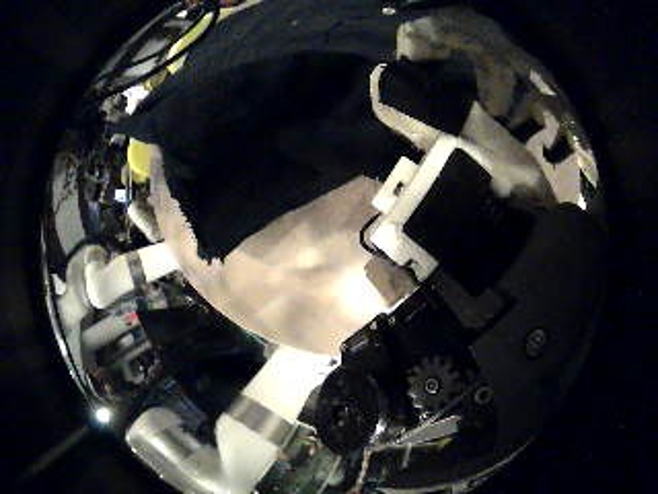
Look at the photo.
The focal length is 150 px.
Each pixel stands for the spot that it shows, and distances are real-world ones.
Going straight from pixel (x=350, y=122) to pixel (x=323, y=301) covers 134 mm.
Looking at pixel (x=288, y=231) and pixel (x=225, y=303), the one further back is pixel (x=225, y=303).
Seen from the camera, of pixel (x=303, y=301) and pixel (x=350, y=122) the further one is pixel (x=303, y=301).
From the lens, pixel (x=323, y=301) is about 126 mm away.
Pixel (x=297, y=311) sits 140 mm from the camera.
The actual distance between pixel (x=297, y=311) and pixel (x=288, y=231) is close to 78 mm.
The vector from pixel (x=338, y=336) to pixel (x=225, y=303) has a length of 168 mm.
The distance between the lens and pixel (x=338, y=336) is 131 mm.
